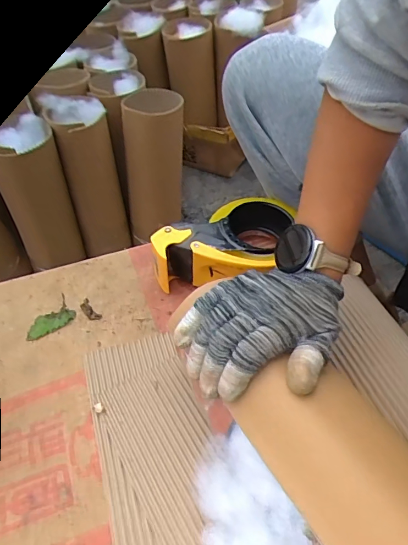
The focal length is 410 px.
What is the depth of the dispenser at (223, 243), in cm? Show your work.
Edges: (153, 255), (293, 222)
Physical size ≈ 16.2 cm
Size in pixels = sqrt((293 - 153)^2 + (255 - 222)^2) = 144 px
Depth = focal length * physical size / size in pixels = 410 * 16.2 / 144 = 46.1 cm
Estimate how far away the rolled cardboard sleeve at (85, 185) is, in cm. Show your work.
Edges: (68, 96), (118, 251)
Physical size ≈ 25.8 cm
Size in pixels = sqrt((118 - 68)^2 + (251 - 96)^2) = 163 px
Depth = focal length * physical size / size in pixels = 410 * 25.8 / 163 = 64.9 cm
